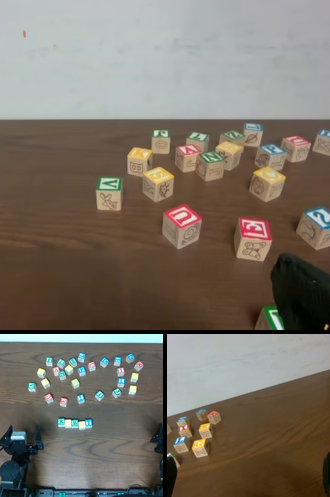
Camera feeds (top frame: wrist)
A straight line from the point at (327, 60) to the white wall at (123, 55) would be 384 millimeters long.
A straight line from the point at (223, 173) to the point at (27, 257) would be 293 millimeters long.
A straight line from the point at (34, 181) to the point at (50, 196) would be 48 millimeters long.
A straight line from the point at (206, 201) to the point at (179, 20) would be 335 millimeters long.
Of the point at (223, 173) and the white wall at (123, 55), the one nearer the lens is the point at (223, 173).
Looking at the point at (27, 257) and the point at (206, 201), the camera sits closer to the point at (27, 257).
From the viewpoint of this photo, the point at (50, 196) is 383 millimeters away.
